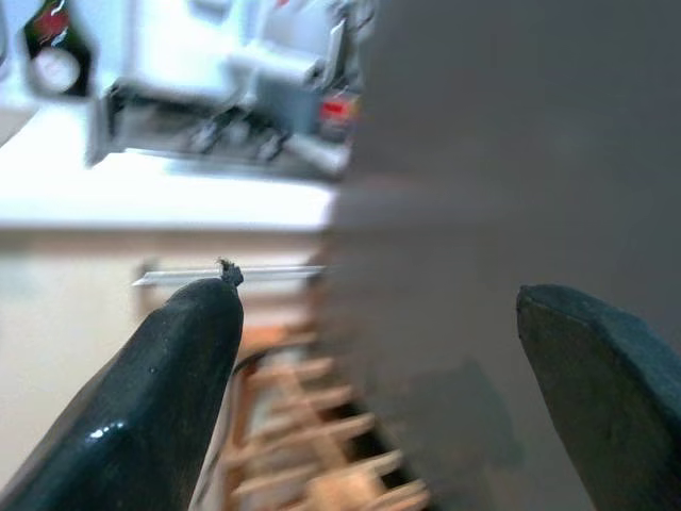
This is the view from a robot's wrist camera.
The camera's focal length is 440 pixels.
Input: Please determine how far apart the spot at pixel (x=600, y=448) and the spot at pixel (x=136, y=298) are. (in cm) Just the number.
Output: 45.7
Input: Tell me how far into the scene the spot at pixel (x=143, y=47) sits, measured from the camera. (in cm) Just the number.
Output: 64.4
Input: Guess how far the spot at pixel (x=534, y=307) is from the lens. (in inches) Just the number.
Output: 3.6
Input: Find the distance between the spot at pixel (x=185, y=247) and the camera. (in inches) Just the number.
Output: 17.4
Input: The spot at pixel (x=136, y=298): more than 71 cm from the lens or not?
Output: no
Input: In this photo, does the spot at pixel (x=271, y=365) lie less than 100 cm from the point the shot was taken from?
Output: yes
